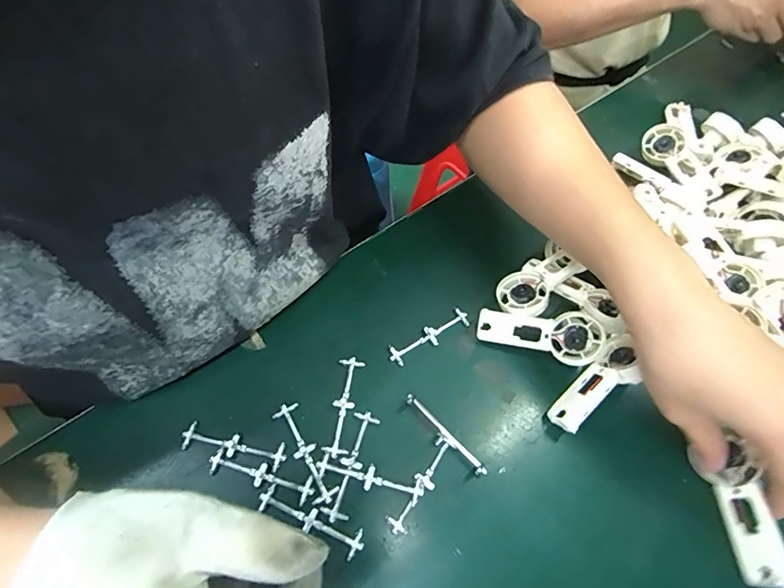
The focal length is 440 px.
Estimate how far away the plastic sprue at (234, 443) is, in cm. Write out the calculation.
Opposite edges: (181, 433), (286, 459)
Actual size ≈ 7.3 cm
Size in pixels = √((286 − 181)² + (459 − 433)²) = 108 px
Depth = focal length × actual size ÷ size in pixels = 440 × 7.3 ÷ 108 = 29.7 cm
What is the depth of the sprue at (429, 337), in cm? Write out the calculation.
Opposite edges: (389, 360), (467, 315)
Actual size ≈ 7.1 cm
Size in pixels = √((467 − 389)² + (360 − 315)²) = 90 px
Depth = focal length × actual size ÷ size in pixels = 440 × 7.1 ÷ 90 = 34.7 cm
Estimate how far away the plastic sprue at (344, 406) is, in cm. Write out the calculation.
Opposite edges: (353, 356), (329, 451)
Actual size ≈ 7.1 cm
Size in pixels = √((353 − 329)² + (451 − 356)²) = 98 px
Depth = focal length × actual size ÷ size in pixels = 440 × 7.1 ÷ 98 = 31.9 cm
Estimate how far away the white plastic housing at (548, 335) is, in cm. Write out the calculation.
Opposite edges: (475, 335), (606, 339)
Actual size ≈ 10.1 cm
Size in pixels = √((606 − 475)² + (339 − 335)²) = 131 px
Depth = focal length × actual size ÷ size in pixels = 440 × 10.1 ÷ 131 = 33.9 cm
